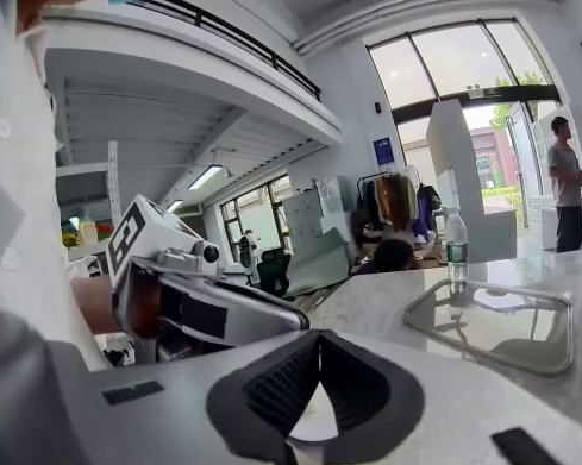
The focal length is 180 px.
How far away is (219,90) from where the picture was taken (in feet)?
4.641

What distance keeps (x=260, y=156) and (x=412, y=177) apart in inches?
125.06

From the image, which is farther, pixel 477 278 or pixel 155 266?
pixel 477 278

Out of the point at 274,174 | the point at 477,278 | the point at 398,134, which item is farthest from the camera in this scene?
the point at 274,174

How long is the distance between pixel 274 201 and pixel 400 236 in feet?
10.890

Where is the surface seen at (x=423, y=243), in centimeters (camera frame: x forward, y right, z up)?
(236.9, 208.5, -15.7)

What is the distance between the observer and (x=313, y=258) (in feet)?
10.667

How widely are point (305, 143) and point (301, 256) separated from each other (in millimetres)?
2423

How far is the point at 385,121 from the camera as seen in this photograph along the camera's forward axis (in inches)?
105.74

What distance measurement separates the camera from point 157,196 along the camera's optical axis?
4.545 m

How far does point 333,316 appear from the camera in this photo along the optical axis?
18.31 inches

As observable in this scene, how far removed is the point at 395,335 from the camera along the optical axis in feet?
1.004

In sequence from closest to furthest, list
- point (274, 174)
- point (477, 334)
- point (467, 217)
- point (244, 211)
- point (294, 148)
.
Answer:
point (477, 334) < point (467, 217) < point (294, 148) < point (274, 174) < point (244, 211)

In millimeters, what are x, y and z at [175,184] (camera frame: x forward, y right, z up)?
(3799, -2651, 1084)

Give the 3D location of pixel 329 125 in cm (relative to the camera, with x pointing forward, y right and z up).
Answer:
(292.4, 63.4, 194.4)

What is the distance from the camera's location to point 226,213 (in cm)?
561.1

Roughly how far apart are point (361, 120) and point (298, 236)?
2.619 metres

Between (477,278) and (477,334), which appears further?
(477,278)

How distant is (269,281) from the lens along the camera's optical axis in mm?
2543

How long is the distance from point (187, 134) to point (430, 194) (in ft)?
12.509

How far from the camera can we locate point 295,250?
3.772 meters

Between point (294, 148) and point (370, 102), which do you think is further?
point (294, 148)

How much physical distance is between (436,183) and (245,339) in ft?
12.031
